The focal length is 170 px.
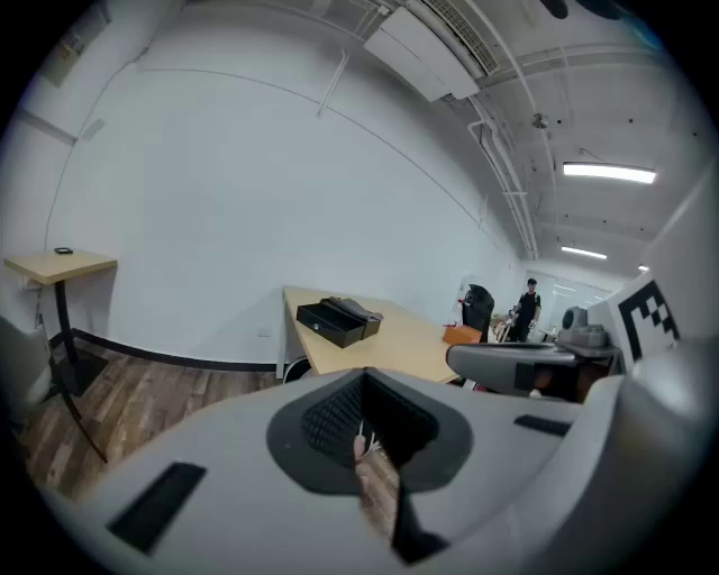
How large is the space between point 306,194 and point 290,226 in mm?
237

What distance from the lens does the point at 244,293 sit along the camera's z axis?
0.986 meters

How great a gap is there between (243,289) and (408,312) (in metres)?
1.171

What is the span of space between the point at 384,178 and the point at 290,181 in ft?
2.484

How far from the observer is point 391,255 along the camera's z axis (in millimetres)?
1482

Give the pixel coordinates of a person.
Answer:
[528,302]

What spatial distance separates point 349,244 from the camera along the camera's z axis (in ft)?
4.140

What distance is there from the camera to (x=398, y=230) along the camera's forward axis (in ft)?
4.754

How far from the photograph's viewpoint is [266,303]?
107.4cm

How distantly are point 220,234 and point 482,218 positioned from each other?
10.151ft

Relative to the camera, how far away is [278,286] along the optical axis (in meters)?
1.087

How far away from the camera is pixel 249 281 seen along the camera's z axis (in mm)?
987

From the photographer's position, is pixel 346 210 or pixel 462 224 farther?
pixel 462 224

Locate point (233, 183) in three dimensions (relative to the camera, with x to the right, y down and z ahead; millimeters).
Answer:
(-768, -629, 781)

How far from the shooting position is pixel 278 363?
1157 mm

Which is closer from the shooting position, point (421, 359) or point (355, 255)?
point (421, 359)

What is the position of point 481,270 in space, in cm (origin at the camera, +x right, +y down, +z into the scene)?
(198.9, -29.8, 245.3)

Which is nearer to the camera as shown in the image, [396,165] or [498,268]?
[396,165]
